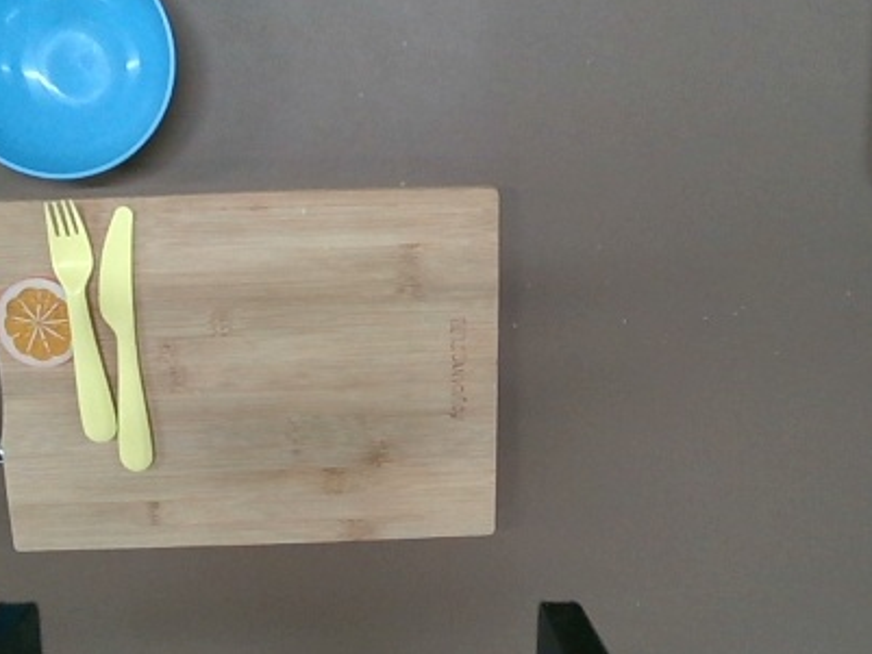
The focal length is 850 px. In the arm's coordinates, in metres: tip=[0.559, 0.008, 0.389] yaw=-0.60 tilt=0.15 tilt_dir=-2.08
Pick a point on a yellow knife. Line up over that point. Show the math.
Yellow knife: pixel (116, 259)
Going straight down, the gripper lands at: (318, 259)
Offset right in the picture ≈ -0.127 m
Offset up in the picture ≈ 0.004 m
Picture right, in the arm's axes = (cos(yaw), sin(yaw)) = (cos(-0.60), sin(-0.60)) = (0.825, -0.565)
Picture up, in the arm's axes = (-sin(yaw), cos(yaw)) = (0.565, 0.825)
Move = offset right × picture right + offset up × picture up = -0.127 × (0.825, -0.565) + 0.004 × (0.565, 0.825) = (-0.103, 0.075) m
Goal = tip + move = (0.559, 0.008) + (-0.103, 0.075) = (0.456, 0.083) m
Distance to move = √((-0.103)² + 0.075²) = 0.127 m
Lined up to begin with (within 0.02 m)? 0.127 ≥ 0.02, so no
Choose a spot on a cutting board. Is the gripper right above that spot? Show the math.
Cutting board: pixel (320, 324)
Going straight down, the gripper lands at: (318, 259)
Offset right in the picture ≈ 0.001 m
Offset up in the picture ≈ -0.043 m
Picture right, in the arm's axes = (cos(yaw), sin(yaw)) = (cos(-0.60), sin(-0.60)) = (0.825, -0.565)
Picture up, in the arm's axes = (-sin(yaw), cos(yaw)) = (0.565, 0.825)
Move = offset right × picture right + offset up × picture up = 0.001 × (0.825, -0.565) + (-0.043) × (0.565, 0.825) = (-0.023, -0.036) m
Goal = tip + move = (0.559, 0.008) + (-0.023, -0.036) = (0.536, -0.028) m
Distance to move = √((-0.023)² + (-0.036)²) = 0.043 m
Lined up (within 0.02 m)? 0.043 ≥ 0.02, so no
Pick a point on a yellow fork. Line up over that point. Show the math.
Yellow fork: pixel (68, 240)
Going straight down, the gripper lands at: (318, 259)
Offset right in the picture ≈ -0.157 m
Offset up in the picture ≈ 0.017 m
Picture right, in the arm's axes = (cos(yaw), sin(yaw)) = (cos(-0.60), sin(-0.60)) = (0.825, -0.565)
Picture up, in the arm's axes = (-sin(yaw), cos(yaw)) = (0.565, 0.825)
Move = offset right × picture right + offset up × picture up = -0.157 × (0.825, -0.565) + 0.017 × (0.565, 0.825) = (-0.120, 0.103) m
Goal = tip + move = (0.559, 0.008) + (-0.120, 0.103) = (0.439, 0.111) m
Distance to move = √((-0.120)² + 0.103²) = 0.158 m
Lined up to begin with (within 0.02 m)? 0.158 ≥ 0.02, so no
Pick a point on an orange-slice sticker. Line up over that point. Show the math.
Orange-slice sticker: pixel (29, 316)
Going straight down, the gripper lands at: (318, 259)
Offset right in the picture ≈ -0.186 m
Offset up in the picture ≈ -0.031 m
Picture right, in the arm's axes = (cos(yaw), sin(yaw)) = (cos(-0.60), sin(-0.60)) = (0.825, -0.565)
Picture up, in the arm's axes = (-sin(yaw), cos(yaw)) = (0.565, 0.825)
Move = offset right × picture right + offset up × picture up = -0.186 × (0.825, -0.565) + (-0.031) × (0.565, 0.825) = (-0.171, 0.080) m
Goal = tip + move = (0.559, 0.008) + (-0.171, 0.080) = (0.388, 0.088) m
Distance to move = √((-0.171)² + 0.080²) = 0.189 m
Lined up to begin with (within 0.02 m)? 0.189 ≥ 0.02, so no
